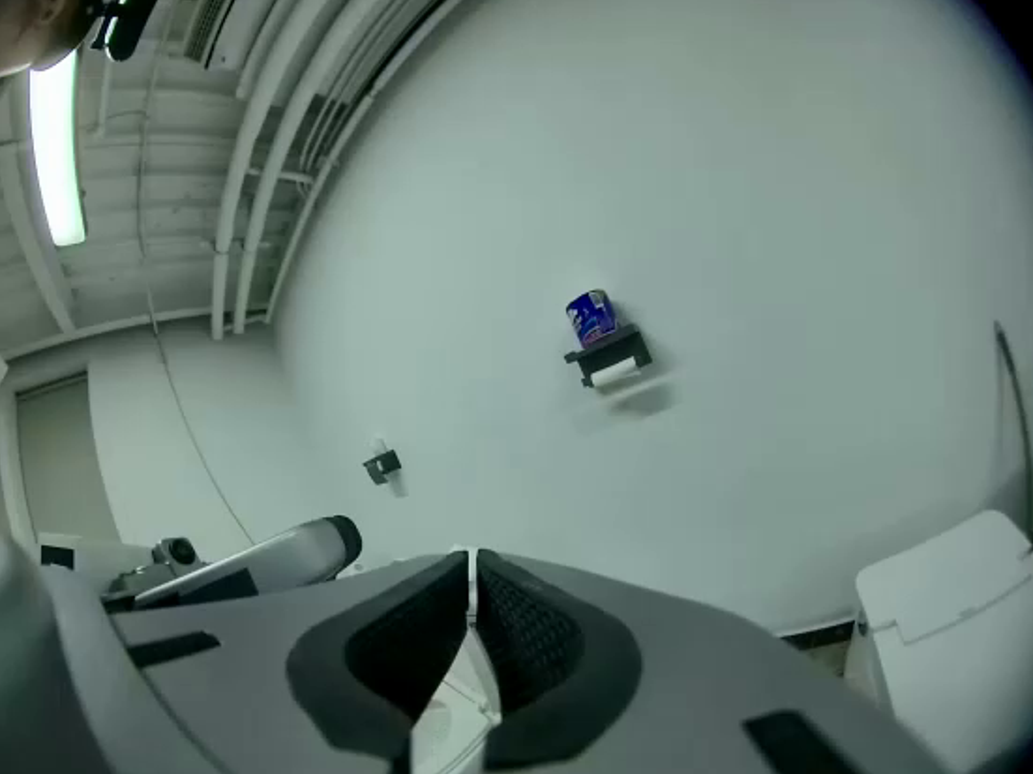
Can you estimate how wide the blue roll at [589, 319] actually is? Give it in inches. 3.9 inches
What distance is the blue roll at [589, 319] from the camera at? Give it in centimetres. 58.2 centimetres
